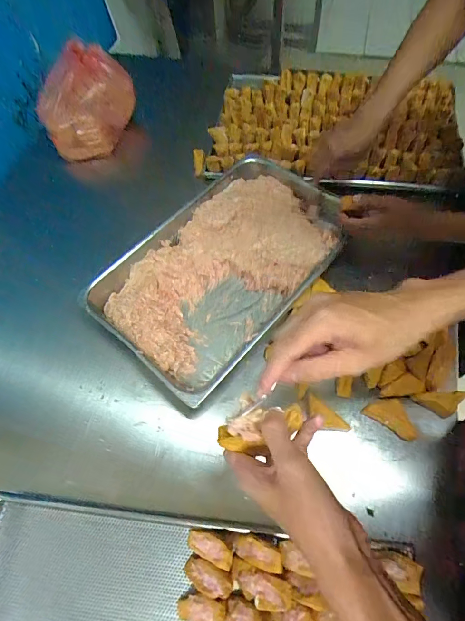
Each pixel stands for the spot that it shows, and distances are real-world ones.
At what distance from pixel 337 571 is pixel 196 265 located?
1.941 ft

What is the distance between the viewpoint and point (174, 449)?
1.377 m

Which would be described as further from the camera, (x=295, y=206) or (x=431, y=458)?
(x=295, y=206)

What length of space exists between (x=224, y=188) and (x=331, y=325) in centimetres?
63.0

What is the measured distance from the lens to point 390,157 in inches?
33.19

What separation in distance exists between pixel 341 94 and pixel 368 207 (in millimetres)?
661

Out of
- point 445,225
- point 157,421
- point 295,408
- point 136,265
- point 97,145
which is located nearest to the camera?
point 295,408

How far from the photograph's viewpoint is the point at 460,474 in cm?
57.5

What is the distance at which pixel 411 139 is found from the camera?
2.997ft

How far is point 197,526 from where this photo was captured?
0.513 metres

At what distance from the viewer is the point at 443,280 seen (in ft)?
1.120

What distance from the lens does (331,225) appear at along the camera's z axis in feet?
2.494

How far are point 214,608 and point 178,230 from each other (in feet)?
2.180

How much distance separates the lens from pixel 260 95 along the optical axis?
1055 mm

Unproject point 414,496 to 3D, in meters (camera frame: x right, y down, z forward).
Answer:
(0.303, 0.309, 0.580)

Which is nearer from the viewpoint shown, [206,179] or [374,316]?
[374,316]

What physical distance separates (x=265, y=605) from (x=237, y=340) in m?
0.395

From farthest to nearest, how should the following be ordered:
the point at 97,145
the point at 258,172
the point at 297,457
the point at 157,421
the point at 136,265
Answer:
the point at 157,421 → the point at 97,145 → the point at 258,172 → the point at 136,265 → the point at 297,457

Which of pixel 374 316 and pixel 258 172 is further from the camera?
pixel 258 172

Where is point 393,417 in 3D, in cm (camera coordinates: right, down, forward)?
(27.0, 17.8, 58.2)

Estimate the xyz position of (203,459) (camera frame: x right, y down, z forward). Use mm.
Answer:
(-114, 581, 1358)

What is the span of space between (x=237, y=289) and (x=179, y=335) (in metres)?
0.171

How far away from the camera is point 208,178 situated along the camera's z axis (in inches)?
36.55
